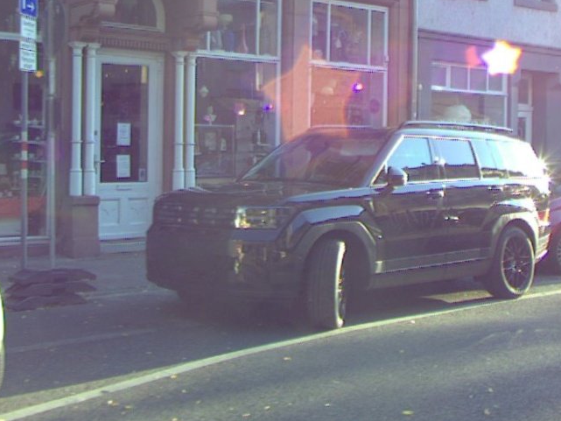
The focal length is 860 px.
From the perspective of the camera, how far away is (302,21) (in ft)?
46.3

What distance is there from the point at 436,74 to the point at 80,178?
7.93 m

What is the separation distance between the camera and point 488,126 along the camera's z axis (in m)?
18.1

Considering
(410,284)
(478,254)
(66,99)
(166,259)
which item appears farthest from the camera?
(66,99)

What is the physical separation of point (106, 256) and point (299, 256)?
4.38 metres

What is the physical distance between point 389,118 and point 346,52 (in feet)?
5.22

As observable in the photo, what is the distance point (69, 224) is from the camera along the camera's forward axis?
11.2 meters

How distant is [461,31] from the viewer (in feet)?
54.7

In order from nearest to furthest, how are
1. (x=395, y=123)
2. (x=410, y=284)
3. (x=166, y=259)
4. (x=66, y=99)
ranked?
(x=166, y=259)
(x=410, y=284)
(x=66, y=99)
(x=395, y=123)

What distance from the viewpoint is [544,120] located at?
62.3 feet

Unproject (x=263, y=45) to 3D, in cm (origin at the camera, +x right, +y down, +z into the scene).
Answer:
(-28, -260, 1405)

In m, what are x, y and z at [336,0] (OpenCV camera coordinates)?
(0.95, -3.48, 14.85)

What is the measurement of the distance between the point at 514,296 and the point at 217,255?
3.45 m

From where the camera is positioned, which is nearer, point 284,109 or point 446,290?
point 446,290

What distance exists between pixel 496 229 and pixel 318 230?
2464mm

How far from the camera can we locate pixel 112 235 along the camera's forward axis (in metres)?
11.7

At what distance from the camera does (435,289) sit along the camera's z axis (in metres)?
9.45

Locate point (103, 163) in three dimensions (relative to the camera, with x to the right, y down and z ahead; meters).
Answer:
(-2.98, -0.76, 14.27)

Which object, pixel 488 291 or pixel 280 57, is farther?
pixel 280 57

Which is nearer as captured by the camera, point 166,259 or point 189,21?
point 166,259

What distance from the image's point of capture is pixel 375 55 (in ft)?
51.3

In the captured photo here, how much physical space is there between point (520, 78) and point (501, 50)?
1668 millimetres

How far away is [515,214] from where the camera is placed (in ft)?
32.0
